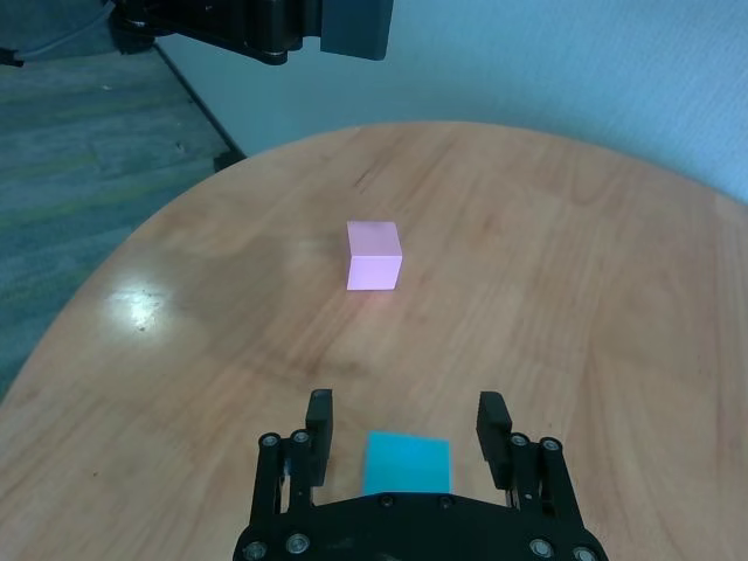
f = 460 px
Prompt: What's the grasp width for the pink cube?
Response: 1.1 in.

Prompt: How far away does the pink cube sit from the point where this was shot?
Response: 10.7 in.

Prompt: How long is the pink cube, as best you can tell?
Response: 1.6 in.

